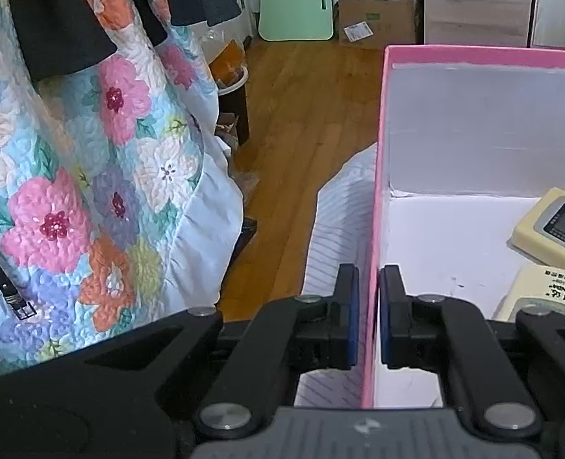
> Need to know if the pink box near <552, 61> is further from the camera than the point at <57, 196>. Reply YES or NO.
NO
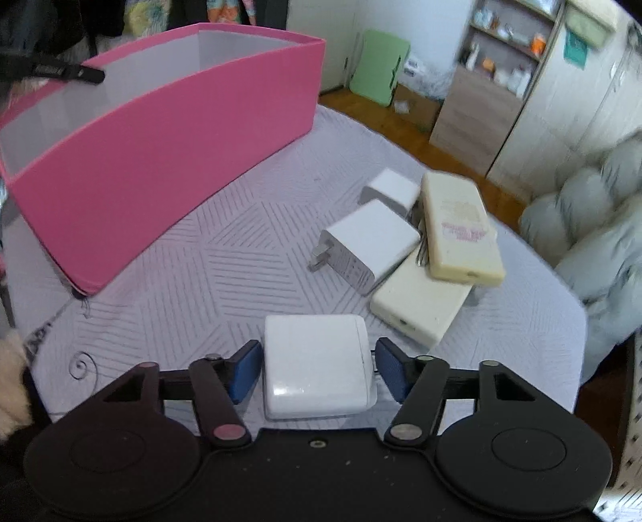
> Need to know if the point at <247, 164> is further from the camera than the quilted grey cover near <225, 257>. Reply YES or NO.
YES
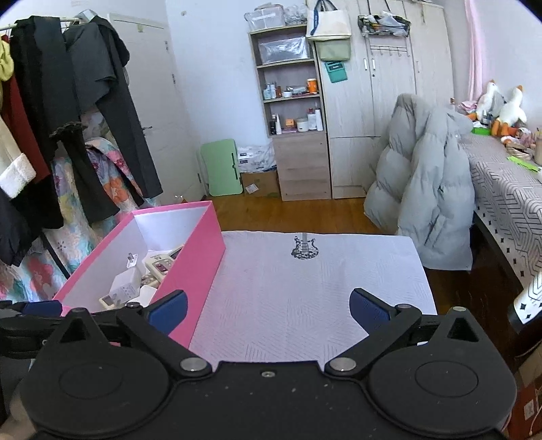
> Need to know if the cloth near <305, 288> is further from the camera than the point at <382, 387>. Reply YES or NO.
YES
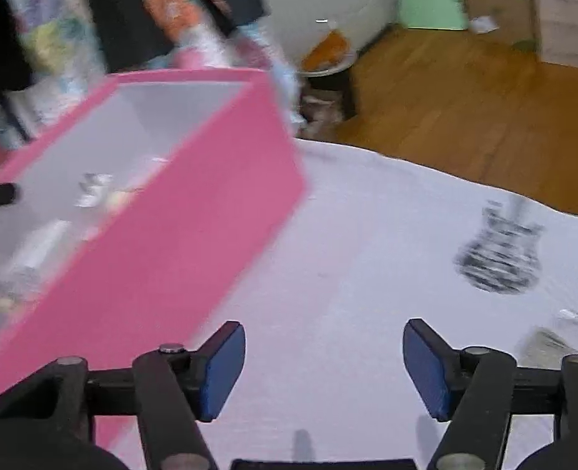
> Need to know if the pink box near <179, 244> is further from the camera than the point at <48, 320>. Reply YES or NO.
YES
